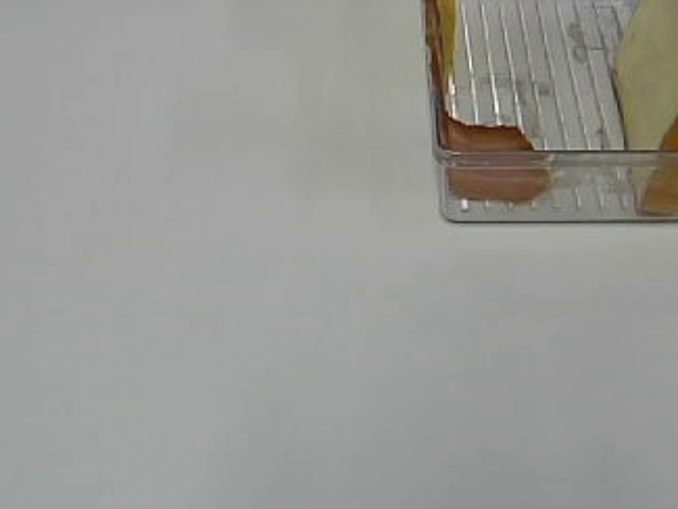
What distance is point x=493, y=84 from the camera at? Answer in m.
0.540 meters.
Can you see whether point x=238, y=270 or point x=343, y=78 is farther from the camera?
Point x=343, y=78.
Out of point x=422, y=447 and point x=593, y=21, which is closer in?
Point x=422, y=447.
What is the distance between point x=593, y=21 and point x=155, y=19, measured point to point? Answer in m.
0.243 meters.
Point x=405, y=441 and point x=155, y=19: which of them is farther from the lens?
Point x=155, y=19.
